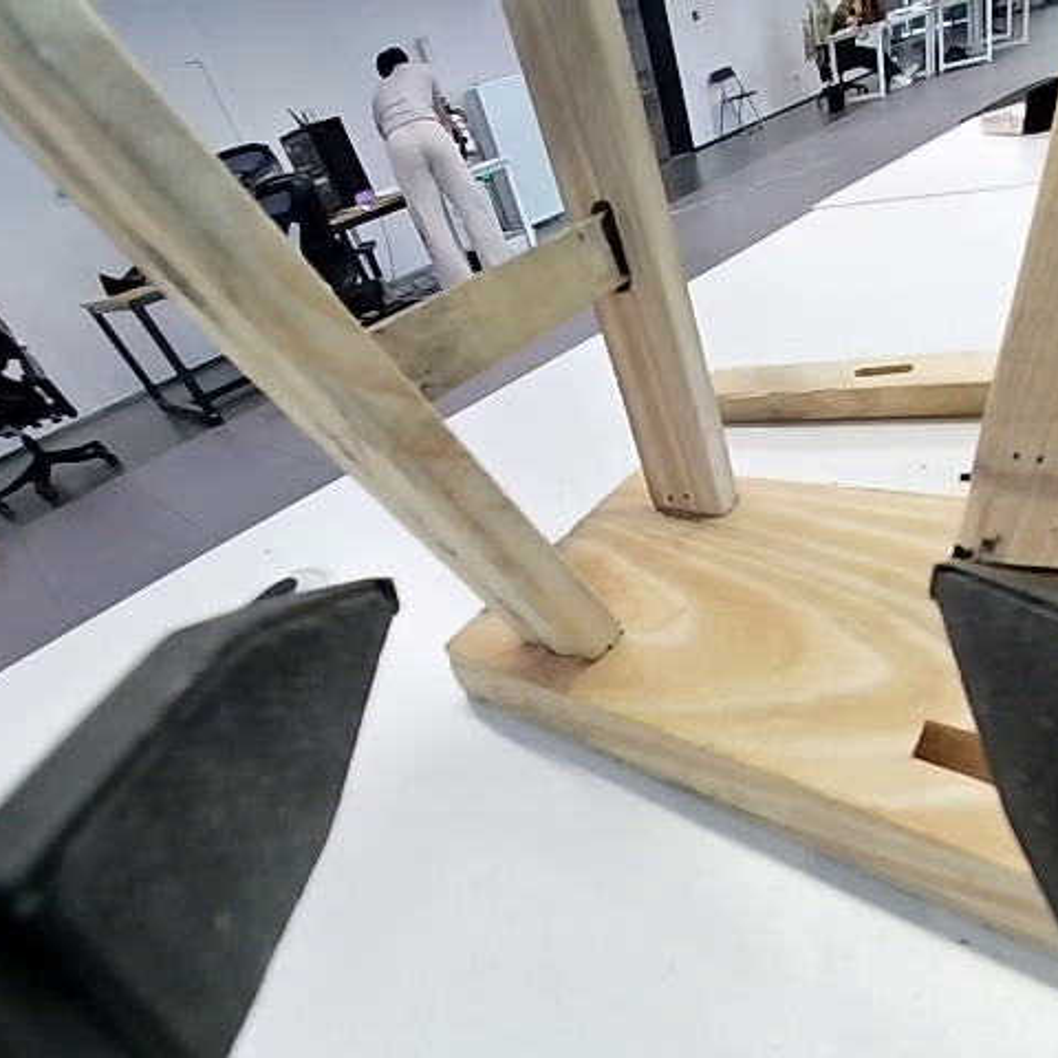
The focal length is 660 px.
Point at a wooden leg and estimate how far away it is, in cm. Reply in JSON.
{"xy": [45, 65], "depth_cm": 11.4}
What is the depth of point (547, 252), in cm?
20.4
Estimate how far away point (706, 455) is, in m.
0.26
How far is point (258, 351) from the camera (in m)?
0.15
